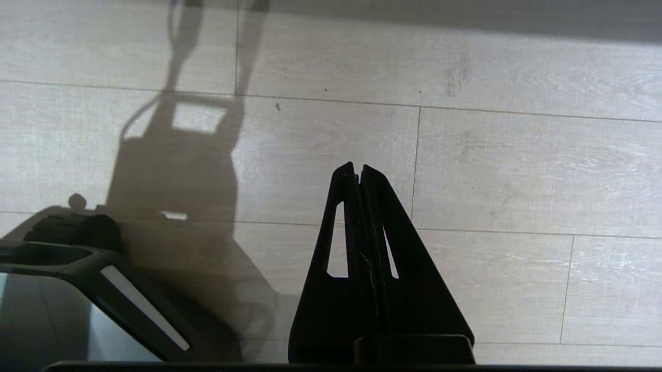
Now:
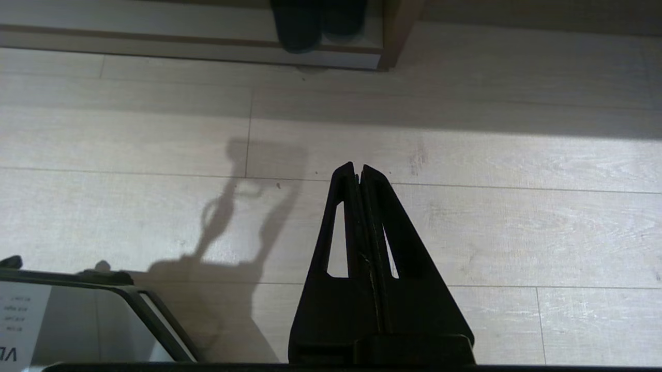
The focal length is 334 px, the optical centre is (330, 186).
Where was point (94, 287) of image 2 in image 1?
[36, 272]
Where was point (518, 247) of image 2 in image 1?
[563, 190]
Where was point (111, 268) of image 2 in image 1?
[87, 205]
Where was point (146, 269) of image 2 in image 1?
[130, 206]
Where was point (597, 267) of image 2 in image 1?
[651, 215]
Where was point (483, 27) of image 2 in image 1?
out of view
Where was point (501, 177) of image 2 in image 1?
[562, 103]
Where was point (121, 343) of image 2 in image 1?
[83, 336]
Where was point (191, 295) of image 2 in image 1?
[182, 234]
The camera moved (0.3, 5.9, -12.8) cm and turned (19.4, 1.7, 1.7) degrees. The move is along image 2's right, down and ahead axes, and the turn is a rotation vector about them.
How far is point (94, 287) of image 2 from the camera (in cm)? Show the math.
Same point in image 1: (36, 272)
Lens distortion: small
Without the rotation = (36, 272) rotated by (-19.4, -1.7, -1.7) degrees = (-31, 427)
Disparity in y = 427 - 287 = 140 px
Pixels from centre = 427 - 186 = 241 px
Depth = (focal length * move down - pixels from centre * move ahead) / disparity = (334 * 5.9 - 241 * (-12.8)) / 140 = (1970.6 - (-3084.8)) / 140 = 5055.4 / 140 = 36.1 cm
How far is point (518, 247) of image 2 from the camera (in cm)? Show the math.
Same point in image 1: (563, 190)
Lens distortion: small
Without the rotation = (563, 190) rotated by (-19.4, -1.7, -1.7) degrees = (564, 299)
Disparity in y = 299 - 247 = 52 px
Pixels from centre = 299 - 186 = 113 px
Depth = (focal length * move down - pixels from centre * move ahead) / disparity = (334 * 5.9 - 113 * (-12.8)) / 52 = (1970.6 - (-1446.4)) / 52 = 3417 / 52 = 65.7 cm
